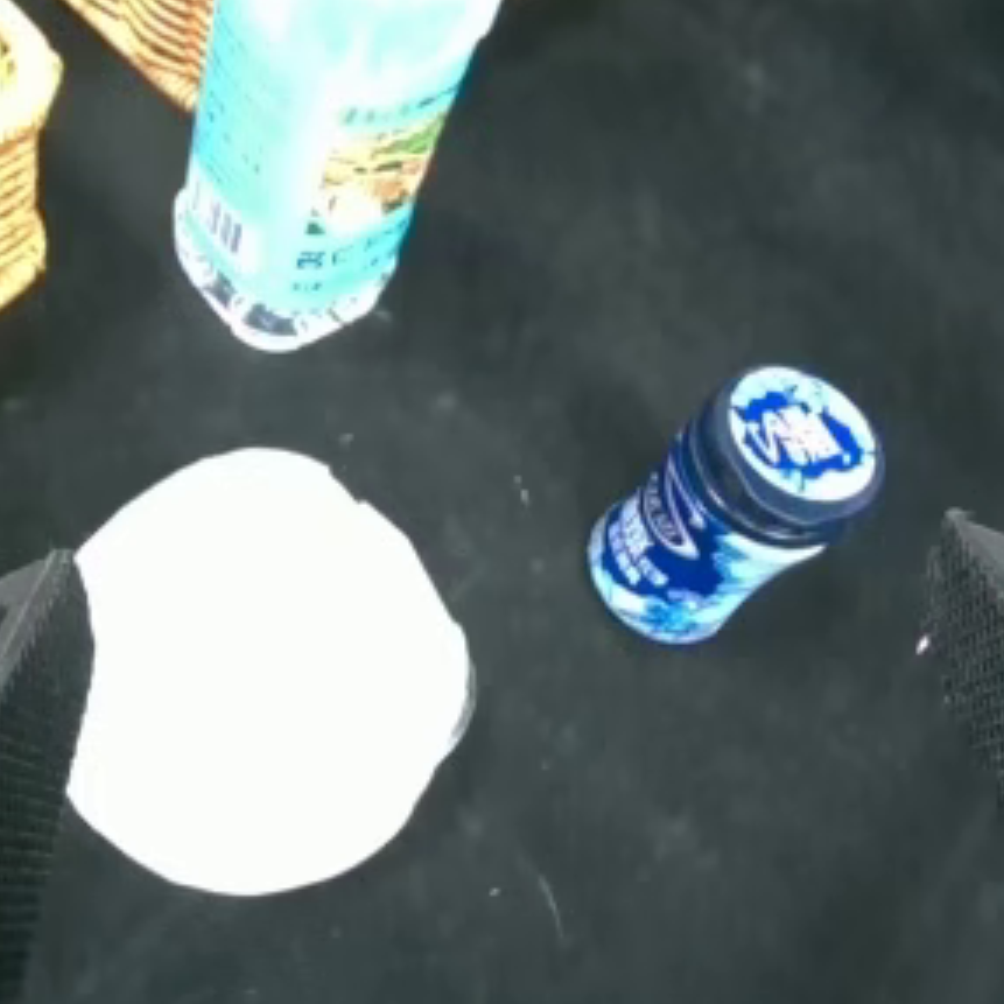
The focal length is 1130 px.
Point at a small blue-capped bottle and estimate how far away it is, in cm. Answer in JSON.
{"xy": [760, 488], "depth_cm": 27.5}
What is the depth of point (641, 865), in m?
0.305
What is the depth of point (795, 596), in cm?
36.1
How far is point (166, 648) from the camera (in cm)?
26.4
